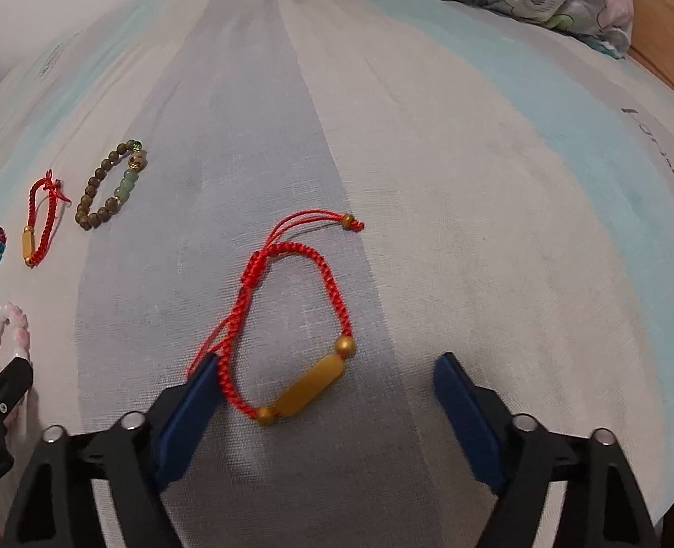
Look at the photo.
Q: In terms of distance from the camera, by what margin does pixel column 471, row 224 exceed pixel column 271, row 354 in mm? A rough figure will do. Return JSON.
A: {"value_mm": 24}
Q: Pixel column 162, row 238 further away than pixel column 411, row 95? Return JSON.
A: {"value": false}
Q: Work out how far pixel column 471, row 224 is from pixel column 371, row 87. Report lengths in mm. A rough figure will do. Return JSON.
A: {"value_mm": 130}
